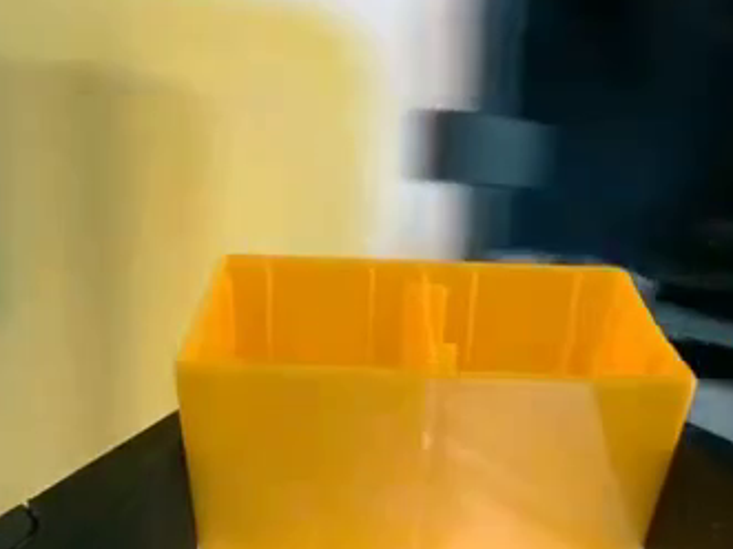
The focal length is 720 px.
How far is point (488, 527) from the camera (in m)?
0.10
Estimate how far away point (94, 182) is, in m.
0.20
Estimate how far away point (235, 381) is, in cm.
8.8
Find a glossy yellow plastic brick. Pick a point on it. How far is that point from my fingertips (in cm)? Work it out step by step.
Where the fingertips would meet: pixel (425, 448), depth ~ 11.0 cm
Glossy yellow plastic brick: pixel (435, 406), depth ~ 8.9 cm
Ahead = object depth - fingertip depth = 8.9 - 11.0 = -2.1 cm
Right of the fingertips ~ -0.1 cm
Down from the fingertips ~ -0.9 cm
Total distance = sqrt(ahead**2 + right**2 + down**2) = sqrt((-2.1)**2 + (-0.1)**2 + (-0.9)**2) = 2.3 cm
